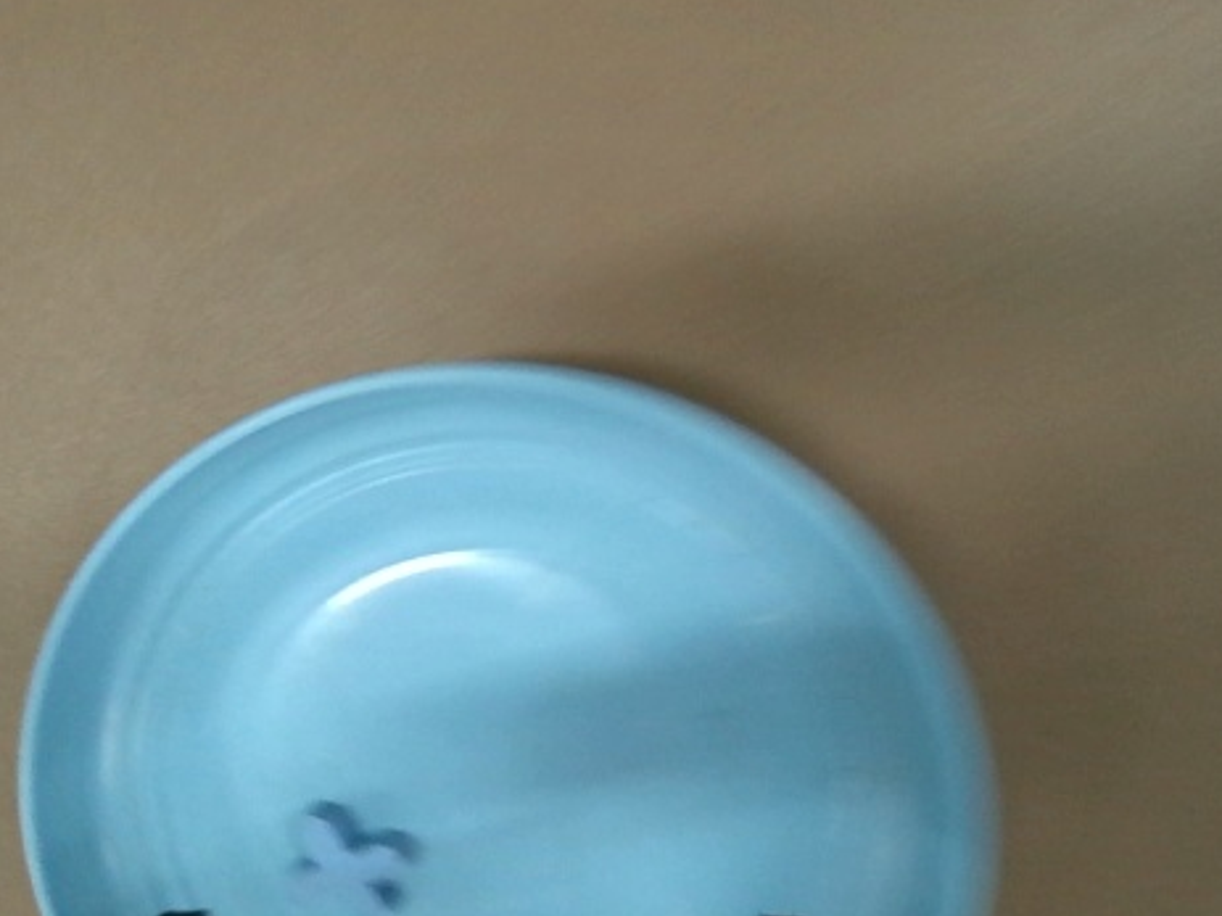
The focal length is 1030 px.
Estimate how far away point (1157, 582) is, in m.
0.211
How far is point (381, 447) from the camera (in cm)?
20.6
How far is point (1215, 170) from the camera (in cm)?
19.2
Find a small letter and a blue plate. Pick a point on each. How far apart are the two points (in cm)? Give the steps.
Small letter: pixel (352, 859), depth ~ 23.0 cm
Blue plate: pixel (566, 637), depth ~ 22.0 cm
Difference in the image plane ~ 6.9 cm
Depth difference = 23.0 - 22.0 = 1.0 cm
Distance = sqrt(difference in the image plane**2 + depth difference**2) = sqrt(6.9**2 + 1.0**2) = 7.0 cm
